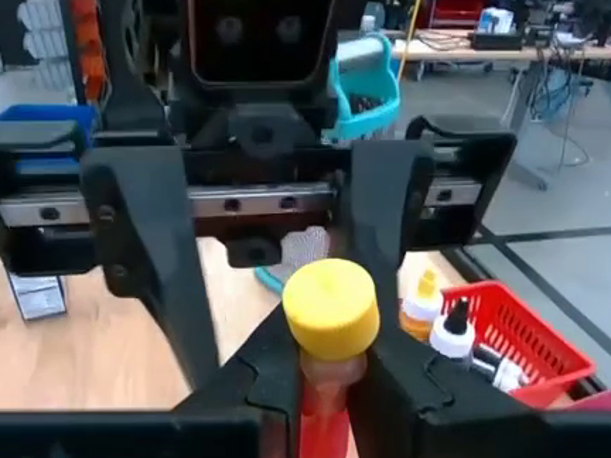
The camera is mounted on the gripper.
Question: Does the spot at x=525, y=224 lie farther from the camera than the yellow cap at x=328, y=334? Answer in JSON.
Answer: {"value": true}

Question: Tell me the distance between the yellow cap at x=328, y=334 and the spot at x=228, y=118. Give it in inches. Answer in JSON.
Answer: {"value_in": 4.1}

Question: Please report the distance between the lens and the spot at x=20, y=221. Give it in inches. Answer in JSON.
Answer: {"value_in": 5.8}

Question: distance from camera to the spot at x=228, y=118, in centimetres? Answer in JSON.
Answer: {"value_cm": 15.9}

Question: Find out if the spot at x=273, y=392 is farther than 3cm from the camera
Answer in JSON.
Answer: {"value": true}

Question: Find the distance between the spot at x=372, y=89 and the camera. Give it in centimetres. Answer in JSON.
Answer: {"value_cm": 44.3}

